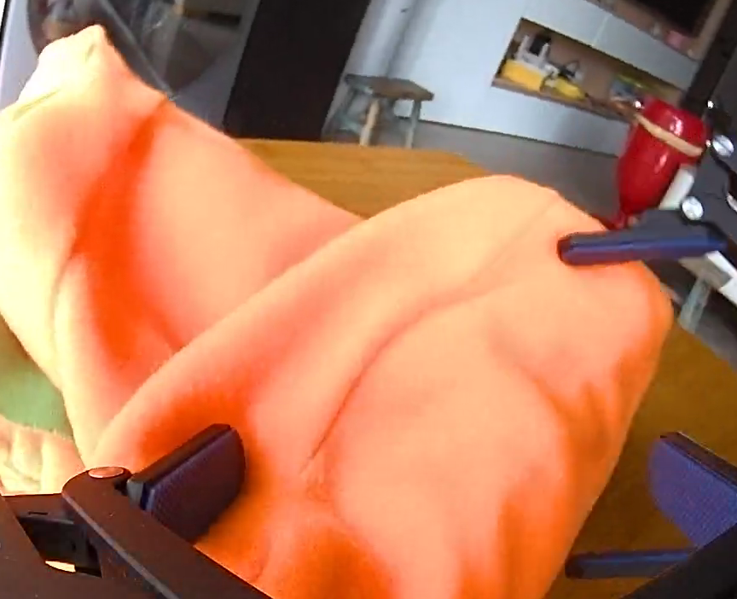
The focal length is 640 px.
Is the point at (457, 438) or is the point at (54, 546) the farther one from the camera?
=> point at (457, 438)
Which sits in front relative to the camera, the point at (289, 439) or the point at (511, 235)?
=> point at (289, 439)
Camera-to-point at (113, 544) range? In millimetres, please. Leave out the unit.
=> 77
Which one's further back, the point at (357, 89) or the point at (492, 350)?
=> point at (357, 89)
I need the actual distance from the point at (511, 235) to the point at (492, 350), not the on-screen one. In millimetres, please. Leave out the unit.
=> 43
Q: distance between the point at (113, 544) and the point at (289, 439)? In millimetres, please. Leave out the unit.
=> 72
